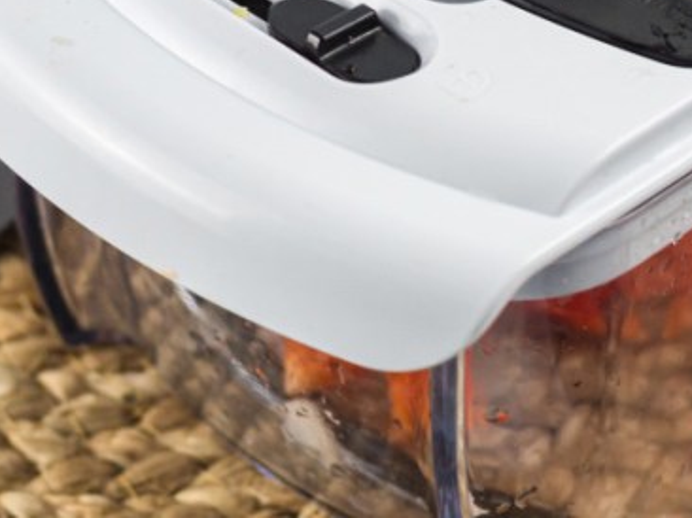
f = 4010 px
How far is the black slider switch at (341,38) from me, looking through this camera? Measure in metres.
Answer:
Estimated at 0.508 m.
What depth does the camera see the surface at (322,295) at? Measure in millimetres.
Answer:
491 mm from the camera.
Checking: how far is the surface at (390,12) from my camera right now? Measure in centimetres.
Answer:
Estimated at 51.6 cm.
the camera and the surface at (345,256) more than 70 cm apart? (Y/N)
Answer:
N
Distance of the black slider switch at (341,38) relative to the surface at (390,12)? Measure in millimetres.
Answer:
Somewhere around 10 mm.
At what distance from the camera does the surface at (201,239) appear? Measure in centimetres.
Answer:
The depth is 49.5 cm.
